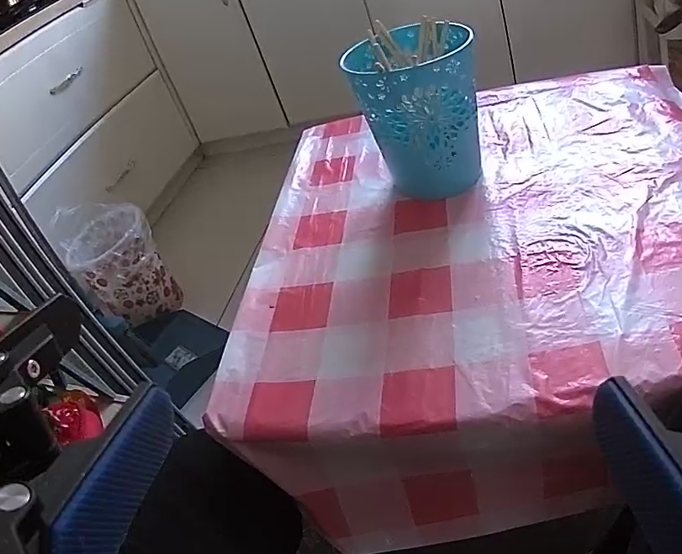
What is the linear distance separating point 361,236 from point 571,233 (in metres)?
0.209

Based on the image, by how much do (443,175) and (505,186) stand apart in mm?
68

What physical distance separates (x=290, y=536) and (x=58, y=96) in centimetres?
128.4

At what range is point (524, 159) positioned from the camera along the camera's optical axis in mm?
538

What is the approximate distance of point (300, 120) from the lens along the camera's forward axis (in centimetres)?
163.4

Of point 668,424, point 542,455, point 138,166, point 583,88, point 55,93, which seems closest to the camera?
point 668,424

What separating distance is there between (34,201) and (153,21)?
0.733m

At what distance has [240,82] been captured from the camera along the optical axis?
5.172ft

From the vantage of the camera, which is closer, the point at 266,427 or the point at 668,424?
the point at 668,424

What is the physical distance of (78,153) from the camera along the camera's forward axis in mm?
1281

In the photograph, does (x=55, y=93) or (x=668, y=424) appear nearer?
(x=668, y=424)

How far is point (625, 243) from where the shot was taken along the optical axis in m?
0.399

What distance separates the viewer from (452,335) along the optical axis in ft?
1.308

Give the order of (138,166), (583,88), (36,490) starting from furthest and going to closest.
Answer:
(138,166), (583,88), (36,490)

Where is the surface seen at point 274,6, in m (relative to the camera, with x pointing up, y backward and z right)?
(0.783, -1.355, -0.207)

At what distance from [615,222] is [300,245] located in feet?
1.043

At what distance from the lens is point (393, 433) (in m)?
0.354

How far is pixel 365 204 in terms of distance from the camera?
56.8cm

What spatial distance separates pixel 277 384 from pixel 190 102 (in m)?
1.515

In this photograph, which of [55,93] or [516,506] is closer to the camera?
[516,506]

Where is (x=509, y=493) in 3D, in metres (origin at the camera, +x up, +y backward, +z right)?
(-0.176, -0.375, 0.131)

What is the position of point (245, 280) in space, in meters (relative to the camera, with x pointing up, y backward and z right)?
(-0.010, -1.262, -0.234)

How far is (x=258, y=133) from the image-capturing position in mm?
1712
